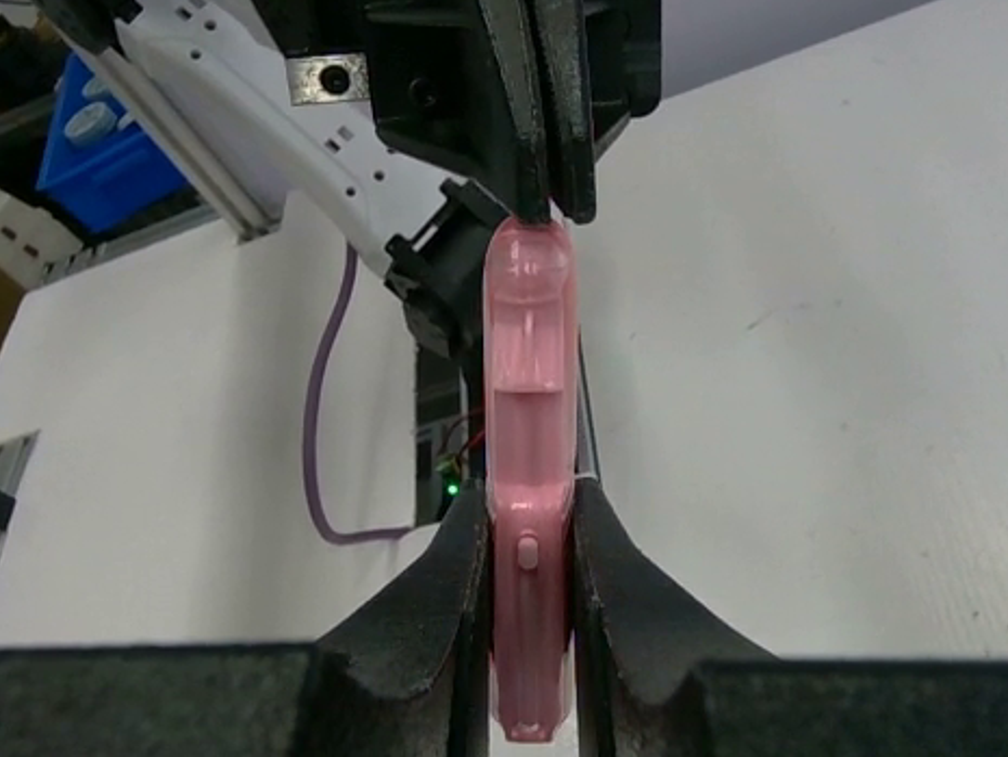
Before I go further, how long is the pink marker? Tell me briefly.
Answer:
I'd say 78 mm.
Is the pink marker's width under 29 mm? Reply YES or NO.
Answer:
YES
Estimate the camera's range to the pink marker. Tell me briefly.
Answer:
About 125 mm.
